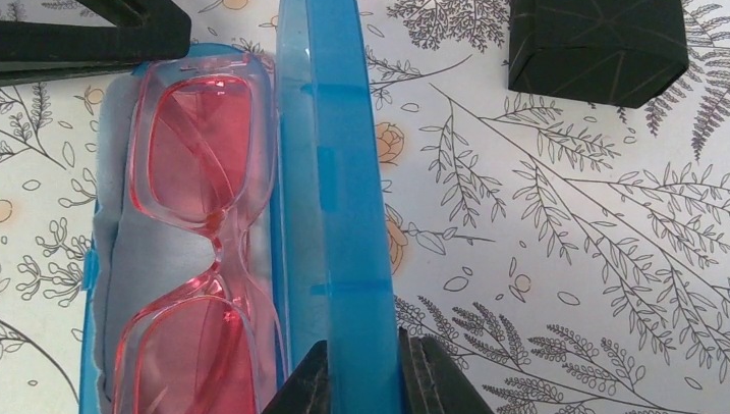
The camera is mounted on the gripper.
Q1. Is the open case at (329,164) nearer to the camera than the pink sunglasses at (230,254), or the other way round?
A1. The open case.

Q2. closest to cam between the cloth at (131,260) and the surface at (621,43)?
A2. The cloth at (131,260).

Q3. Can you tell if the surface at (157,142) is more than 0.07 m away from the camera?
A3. Yes.

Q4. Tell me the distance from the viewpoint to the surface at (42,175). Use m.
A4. 0.17 m.

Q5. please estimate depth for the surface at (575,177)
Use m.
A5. 0.16 m.

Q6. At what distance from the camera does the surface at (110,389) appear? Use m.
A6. 0.11 m.

